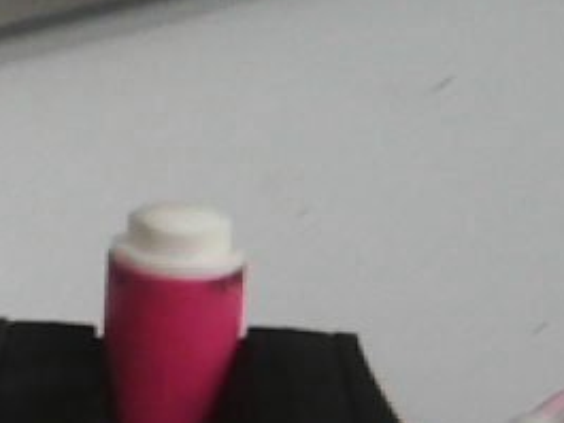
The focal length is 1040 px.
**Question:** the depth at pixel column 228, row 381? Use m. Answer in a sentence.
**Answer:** The camera is 0.113 m from pixel column 228, row 381.

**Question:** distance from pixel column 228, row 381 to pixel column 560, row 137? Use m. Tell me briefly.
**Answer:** Somewhere around 0.365 m.

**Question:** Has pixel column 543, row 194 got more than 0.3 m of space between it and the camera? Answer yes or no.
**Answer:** yes

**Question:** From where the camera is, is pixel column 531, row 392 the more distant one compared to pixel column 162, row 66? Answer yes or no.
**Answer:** no

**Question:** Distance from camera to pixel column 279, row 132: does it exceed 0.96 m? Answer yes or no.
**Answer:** no

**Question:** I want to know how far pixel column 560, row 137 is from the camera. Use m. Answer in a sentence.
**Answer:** It's 0.454 m away.

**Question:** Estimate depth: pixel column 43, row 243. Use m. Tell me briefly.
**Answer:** Looks like 0.401 m.

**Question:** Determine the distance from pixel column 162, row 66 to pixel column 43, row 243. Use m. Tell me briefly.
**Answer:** Straight line: 0.103 m.

